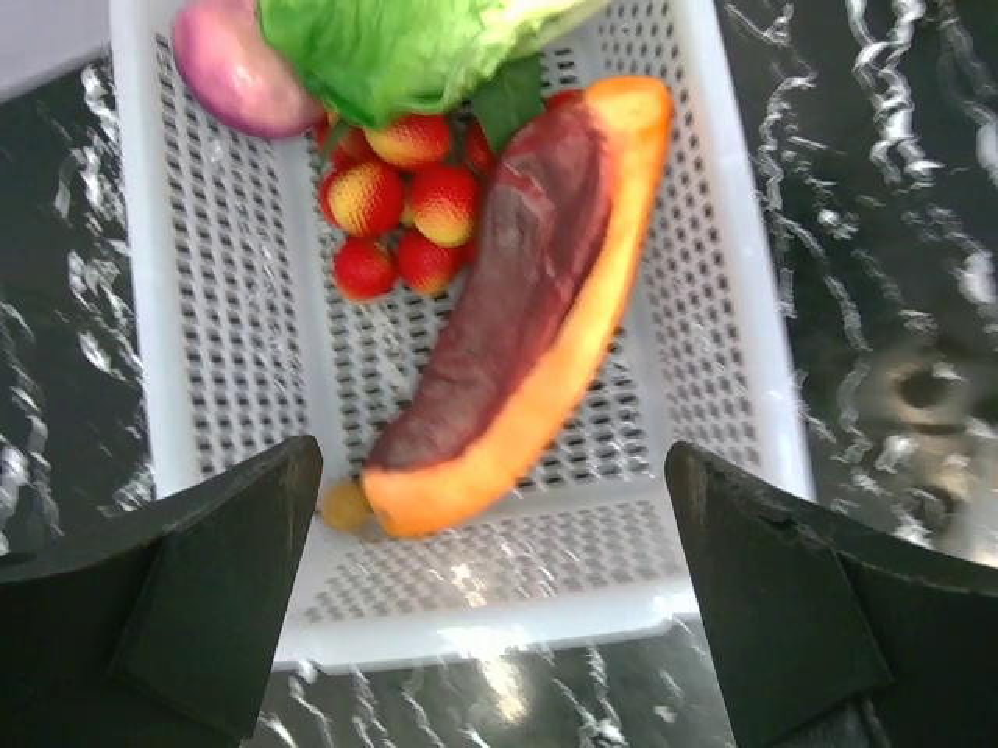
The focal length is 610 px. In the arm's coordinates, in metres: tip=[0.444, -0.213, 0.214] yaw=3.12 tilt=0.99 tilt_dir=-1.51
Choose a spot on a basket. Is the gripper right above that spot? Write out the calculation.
Basket: pixel (258, 357)
Going straight down, the gripper lands at: (532, 454)
Gap right in the picture ≈ -0.145 m
Gap up in the picture ≈ 0.049 m
Picture right, in the arm's axes = (cos(yaw), sin(yaw)) = (cos(3.12), sin(3.12)) = (-1.000, 0.022)
Picture up, in the arm's axes = (-sin(yaw), cos(yaw)) = (-0.022, -1.000)
Move = gap right × picture right + gap up × picture up = -0.145 × (-1.000, 0.022) + 0.049 × (-0.022, -1.000) = (0.144, -0.052) m
Target = tip + move = (0.444, -0.213) + (0.144, -0.052) = (0.588, -0.265) m
Distance to move = √(0.144² + (-0.052)²) = 0.153 m
Lined up (within 0.02 m)? 0.153 ≥ 0.02, so no
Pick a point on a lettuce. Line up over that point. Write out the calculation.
Lettuce: pixel (379, 61)
Going straight down, the gripper lands at: (532, 454)
Gap right in the picture ≈ -0.056 m
Gap up in the picture ≈ 0.157 m
Picture right, in the arm's axes = (cos(yaw), sin(yaw)) = (cos(3.12), sin(3.12)) = (-1.000, 0.022)
Picture up, in the arm's axes = (-sin(yaw), cos(yaw)) = (-0.022, -1.000)
Move = gap right × picture right + gap up × picture up = -0.056 × (-1.000, 0.022) + 0.157 × (-0.022, -1.000) = (0.053, -0.158) m
Target = tip + move = (0.444, -0.213) + (0.053, -0.158) = (0.497, -0.371) m
Distance to move = √(0.053² + (-0.158)²) = 0.167 m
Lined up before moving (within 0.02 m)? 0.167 ≥ 0.02, so no
